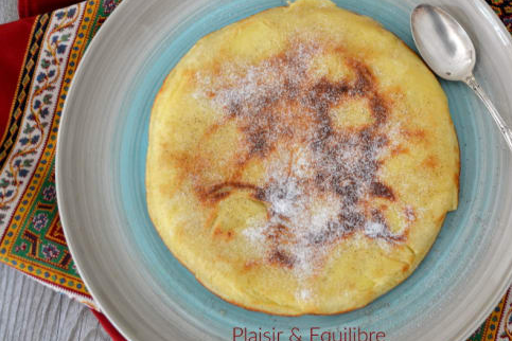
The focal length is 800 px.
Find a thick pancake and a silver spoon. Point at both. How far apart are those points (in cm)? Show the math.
Thick pancake: at (302, 159), depth ≈ 43.2 cm
Silver spoon: at (460, 66), depth ≈ 44.8 cm
Offset in the image plane ≈ 10.1 cm
Depth offset = 44.8 − 43.2 = 1.6 cm
Distance = √(offset in the image plane² + depth offset²) = √(10.1² + 1.6²) = 10.2 cm
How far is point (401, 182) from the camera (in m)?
0.431
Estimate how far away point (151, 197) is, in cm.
43.6
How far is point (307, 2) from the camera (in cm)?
45.8
